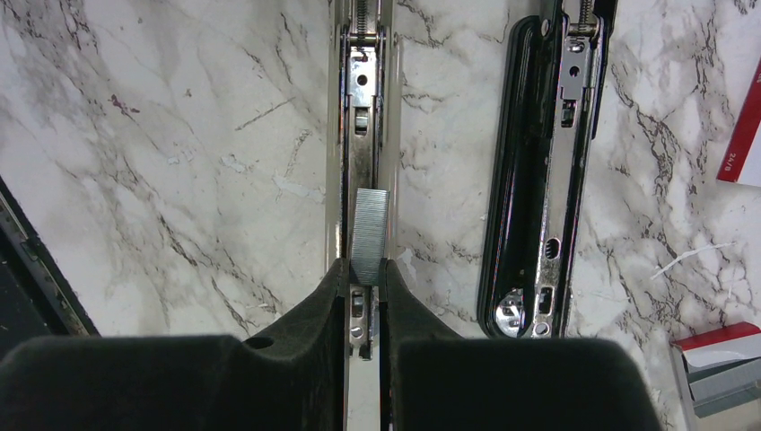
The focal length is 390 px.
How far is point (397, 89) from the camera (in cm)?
17.7
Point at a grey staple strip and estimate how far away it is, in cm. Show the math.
Position in the image: (371, 215)
Edges: (352, 236), (385, 238)
Size in the image = √((385 − 352)² + (238 − 236)²) = 33 px
Physical size ≈ 1.2 cm
Distance from the camera = focal length × physical size / size in the image = 390 × 1.2 / 33 = 14.2 cm
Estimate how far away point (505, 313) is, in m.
0.191
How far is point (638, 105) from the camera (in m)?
0.176
